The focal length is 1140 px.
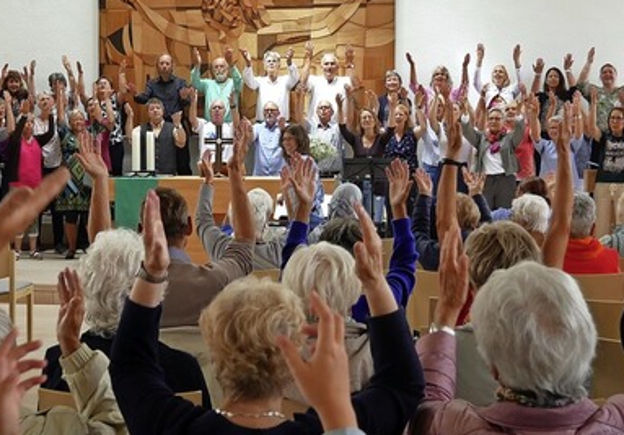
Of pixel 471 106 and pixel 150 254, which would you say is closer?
pixel 150 254

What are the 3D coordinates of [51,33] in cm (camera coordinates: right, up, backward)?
(-318, 225, -1380)

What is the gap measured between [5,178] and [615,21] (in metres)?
7.02

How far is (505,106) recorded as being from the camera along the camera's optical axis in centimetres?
1196

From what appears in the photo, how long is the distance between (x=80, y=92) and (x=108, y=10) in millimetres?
1619

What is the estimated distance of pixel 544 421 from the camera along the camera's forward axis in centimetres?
212

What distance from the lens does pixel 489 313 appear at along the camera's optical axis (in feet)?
7.17

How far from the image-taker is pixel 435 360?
7.63 feet

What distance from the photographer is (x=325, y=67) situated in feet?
42.1

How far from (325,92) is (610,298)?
837cm

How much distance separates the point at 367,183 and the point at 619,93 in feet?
12.6

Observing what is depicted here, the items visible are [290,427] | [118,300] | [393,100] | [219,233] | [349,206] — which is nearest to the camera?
[290,427]

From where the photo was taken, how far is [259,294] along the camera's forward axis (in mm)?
2266

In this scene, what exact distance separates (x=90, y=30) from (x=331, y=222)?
10.1 metres

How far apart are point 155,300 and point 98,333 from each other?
3.54 ft

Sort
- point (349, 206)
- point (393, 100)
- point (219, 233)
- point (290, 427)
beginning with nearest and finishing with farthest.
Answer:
point (290, 427) → point (219, 233) → point (349, 206) → point (393, 100)

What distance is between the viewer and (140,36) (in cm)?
1373

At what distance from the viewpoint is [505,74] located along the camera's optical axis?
1254 centimetres

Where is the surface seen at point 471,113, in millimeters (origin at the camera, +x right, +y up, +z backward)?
(1667, 1090, -11967)

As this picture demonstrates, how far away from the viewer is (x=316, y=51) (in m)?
13.5

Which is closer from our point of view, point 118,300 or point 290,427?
point 290,427

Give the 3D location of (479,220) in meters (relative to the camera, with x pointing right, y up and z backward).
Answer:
(0.79, -0.02, -5.41)

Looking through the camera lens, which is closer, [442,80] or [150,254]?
[150,254]
